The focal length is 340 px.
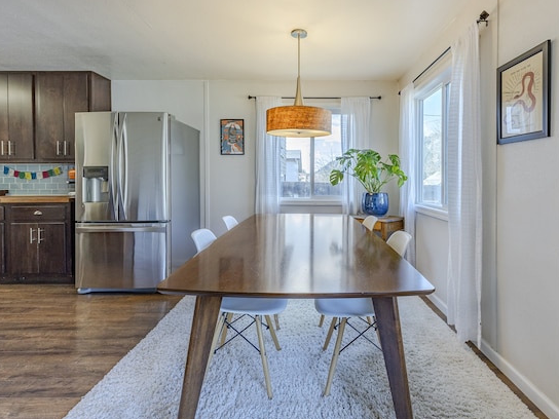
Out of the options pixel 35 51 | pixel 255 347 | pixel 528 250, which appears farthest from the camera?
pixel 35 51

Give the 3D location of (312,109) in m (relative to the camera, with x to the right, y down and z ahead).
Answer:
(0.25, -0.77, 2.64)

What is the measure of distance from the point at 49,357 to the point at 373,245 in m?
2.09

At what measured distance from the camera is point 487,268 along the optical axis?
2216mm

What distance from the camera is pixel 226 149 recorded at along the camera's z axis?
14.5ft

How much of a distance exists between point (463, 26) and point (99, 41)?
10.2 feet

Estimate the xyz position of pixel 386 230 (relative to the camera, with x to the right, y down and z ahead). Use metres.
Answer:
(1.13, 0.22, 3.68)

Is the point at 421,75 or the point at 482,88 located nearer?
the point at 482,88

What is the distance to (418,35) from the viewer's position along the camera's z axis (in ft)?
10.1

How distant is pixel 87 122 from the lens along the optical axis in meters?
3.32

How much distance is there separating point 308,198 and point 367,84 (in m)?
1.63

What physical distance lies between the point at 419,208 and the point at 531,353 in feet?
6.54

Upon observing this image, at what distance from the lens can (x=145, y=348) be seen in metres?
2.23

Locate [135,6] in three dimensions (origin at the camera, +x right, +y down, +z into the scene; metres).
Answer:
(-1.08, -1.52, 2.52)

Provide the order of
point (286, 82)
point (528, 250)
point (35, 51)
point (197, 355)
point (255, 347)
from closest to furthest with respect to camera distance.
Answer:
point (197, 355) < point (528, 250) < point (255, 347) < point (35, 51) < point (286, 82)

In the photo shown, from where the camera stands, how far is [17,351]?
220cm

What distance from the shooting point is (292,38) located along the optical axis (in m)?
3.07

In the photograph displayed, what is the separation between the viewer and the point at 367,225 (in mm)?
3012

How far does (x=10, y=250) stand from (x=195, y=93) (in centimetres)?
276

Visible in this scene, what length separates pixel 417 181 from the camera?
3854mm

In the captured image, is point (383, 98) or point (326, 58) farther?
point (383, 98)

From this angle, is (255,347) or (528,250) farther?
(255,347)

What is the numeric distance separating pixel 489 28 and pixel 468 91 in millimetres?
389
